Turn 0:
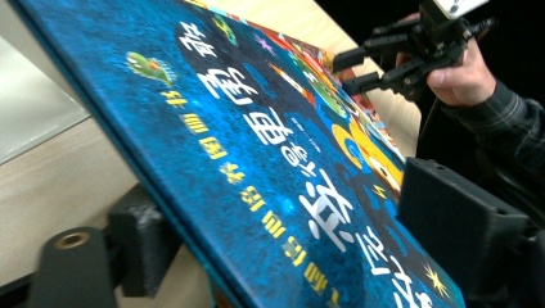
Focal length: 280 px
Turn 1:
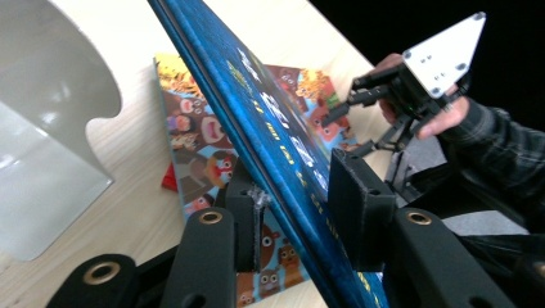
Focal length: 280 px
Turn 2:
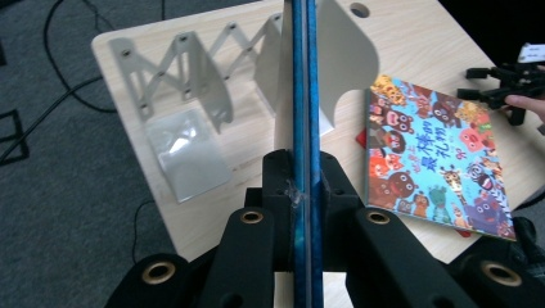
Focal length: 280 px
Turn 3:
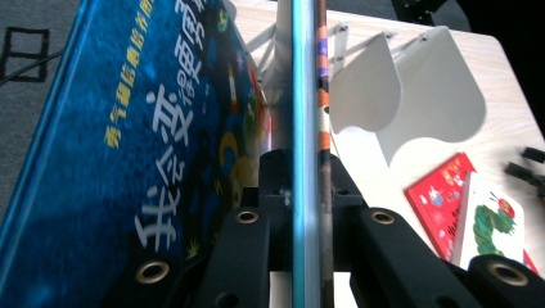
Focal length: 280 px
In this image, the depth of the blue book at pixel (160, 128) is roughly 5.1 inches.
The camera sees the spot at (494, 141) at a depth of 22.7 inches.
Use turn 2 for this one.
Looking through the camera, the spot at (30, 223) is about 35.2 inches away.
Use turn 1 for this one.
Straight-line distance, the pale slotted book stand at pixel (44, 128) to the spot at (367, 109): 18.0 inches.
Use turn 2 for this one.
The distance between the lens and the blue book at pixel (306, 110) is 3.6 inches.
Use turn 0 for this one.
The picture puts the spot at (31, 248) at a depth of 5.3 inches.
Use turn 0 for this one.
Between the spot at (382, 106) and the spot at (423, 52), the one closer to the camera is the spot at (423, 52).
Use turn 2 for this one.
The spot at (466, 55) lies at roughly 26.1 inches from the camera.
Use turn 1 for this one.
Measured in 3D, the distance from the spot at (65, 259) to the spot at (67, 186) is 2.4 inches.
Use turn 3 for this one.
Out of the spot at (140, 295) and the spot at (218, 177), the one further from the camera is the spot at (218, 177).
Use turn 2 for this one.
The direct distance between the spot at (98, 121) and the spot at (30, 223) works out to 16.2 inches.
